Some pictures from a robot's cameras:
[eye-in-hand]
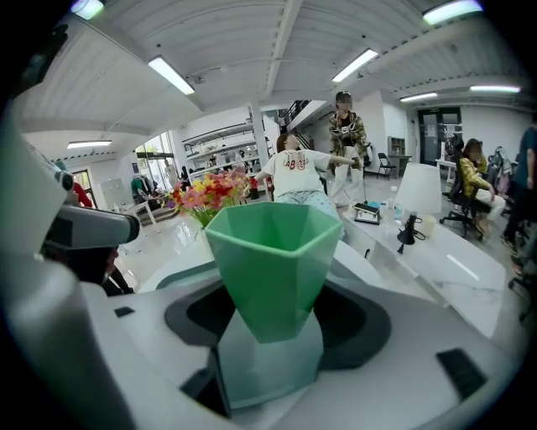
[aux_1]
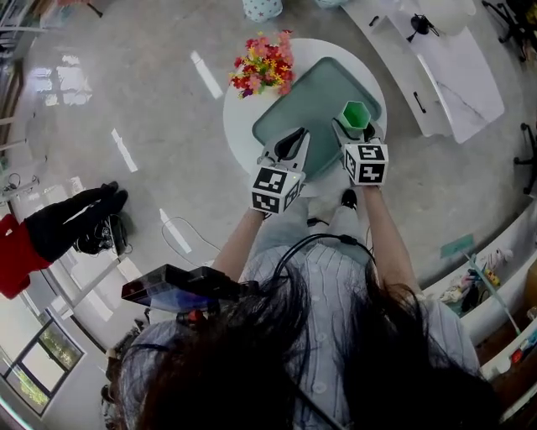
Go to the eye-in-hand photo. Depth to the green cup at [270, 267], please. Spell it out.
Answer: Four centimetres
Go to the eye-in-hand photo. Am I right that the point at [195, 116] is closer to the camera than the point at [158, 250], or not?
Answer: No
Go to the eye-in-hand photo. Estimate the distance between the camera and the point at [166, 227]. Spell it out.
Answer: Two hundred fifty-three centimetres
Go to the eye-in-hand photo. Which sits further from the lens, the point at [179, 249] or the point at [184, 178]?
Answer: The point at [184, 178]
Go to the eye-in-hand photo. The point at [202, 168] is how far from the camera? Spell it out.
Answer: Two hundred ninety-seven centimetres
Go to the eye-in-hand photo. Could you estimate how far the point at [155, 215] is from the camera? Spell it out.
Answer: Three hundred six centimetres
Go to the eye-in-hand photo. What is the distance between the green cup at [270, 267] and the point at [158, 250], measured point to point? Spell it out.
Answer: Two hundred fifty-seven centimetres
